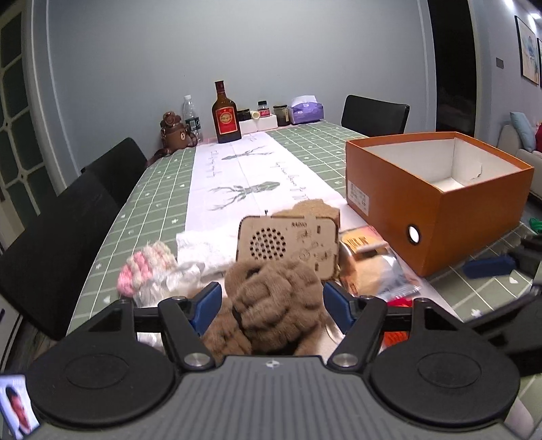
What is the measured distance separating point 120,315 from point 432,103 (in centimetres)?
181.6

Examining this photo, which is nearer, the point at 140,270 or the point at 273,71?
the point at 140,270

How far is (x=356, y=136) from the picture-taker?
0.815 metres

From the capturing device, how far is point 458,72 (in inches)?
67.15

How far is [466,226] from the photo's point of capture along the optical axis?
9.56 inches

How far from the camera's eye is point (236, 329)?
191mm

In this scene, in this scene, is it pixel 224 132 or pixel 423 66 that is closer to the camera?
pixel 224 132

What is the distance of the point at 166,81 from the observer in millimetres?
907

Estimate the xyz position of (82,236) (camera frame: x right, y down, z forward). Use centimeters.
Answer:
(-38.7, 2.1, 41.2)

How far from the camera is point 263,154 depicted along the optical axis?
755 millimetres

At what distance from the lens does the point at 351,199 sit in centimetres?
41.9

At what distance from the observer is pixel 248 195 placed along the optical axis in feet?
1.706

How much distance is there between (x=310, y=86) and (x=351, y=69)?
0.859ft

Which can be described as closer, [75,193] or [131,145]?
[75,193]

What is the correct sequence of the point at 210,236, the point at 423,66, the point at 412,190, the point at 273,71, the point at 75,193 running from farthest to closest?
1. the point at 423,66
2. the point at 273,71
3. the point at 75,193
4. the point at 210,236
5. the point at 412,190

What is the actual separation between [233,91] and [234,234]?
90.1cm

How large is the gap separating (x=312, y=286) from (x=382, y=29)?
4.849ft

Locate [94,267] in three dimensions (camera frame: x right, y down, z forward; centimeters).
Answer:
(-32.2, 7.7, 37.3)

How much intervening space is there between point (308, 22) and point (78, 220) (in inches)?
48.10

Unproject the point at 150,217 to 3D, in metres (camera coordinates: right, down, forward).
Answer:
(-0.261, -0.018, 0.503)

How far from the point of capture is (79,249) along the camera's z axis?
388 mm

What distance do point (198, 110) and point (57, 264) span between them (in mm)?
912

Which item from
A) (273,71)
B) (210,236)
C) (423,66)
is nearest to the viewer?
(210,236)
